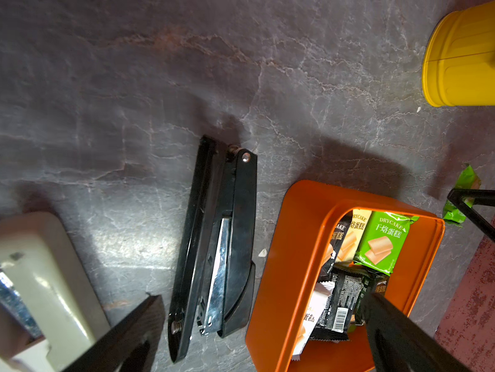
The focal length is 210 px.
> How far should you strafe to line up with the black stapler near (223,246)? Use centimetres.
left: 2.9
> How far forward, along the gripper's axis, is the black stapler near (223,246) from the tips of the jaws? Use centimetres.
5.3
